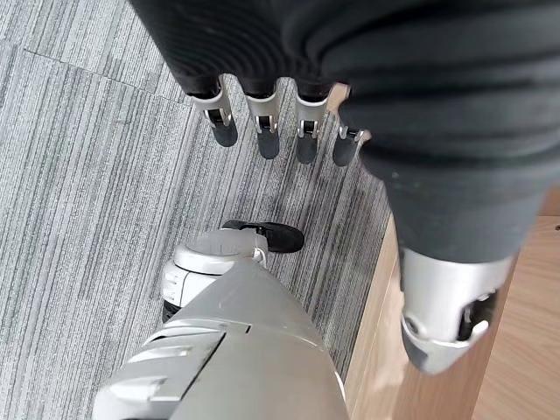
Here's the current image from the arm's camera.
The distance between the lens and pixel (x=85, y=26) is 52.5 cm.
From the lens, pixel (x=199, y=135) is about 57.5 cm away.
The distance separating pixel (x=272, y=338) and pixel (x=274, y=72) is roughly 10.0 cm.
